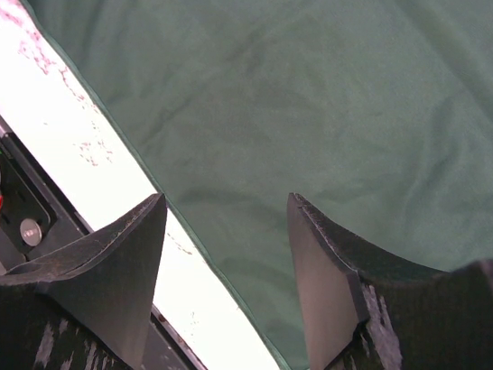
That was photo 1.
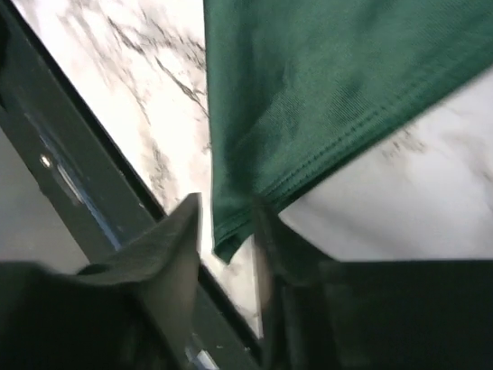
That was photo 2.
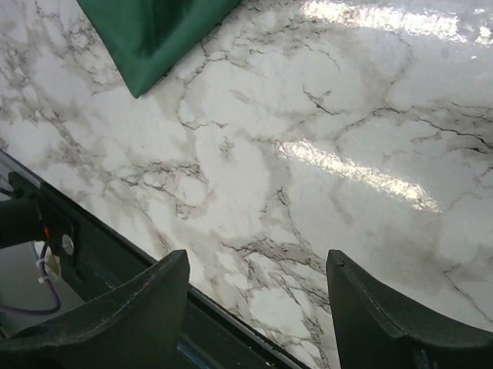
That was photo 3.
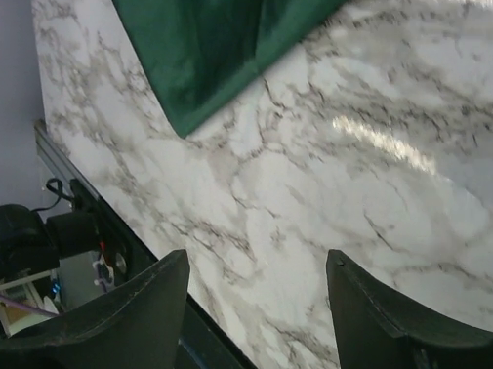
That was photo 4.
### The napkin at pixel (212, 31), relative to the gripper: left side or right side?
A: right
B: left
B

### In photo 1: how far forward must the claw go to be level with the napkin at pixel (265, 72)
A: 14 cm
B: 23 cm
A

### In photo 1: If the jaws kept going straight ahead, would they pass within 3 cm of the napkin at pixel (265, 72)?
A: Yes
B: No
B

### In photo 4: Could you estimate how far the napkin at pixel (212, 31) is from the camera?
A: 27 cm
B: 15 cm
A

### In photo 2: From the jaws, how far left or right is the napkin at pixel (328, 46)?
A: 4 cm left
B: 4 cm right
B

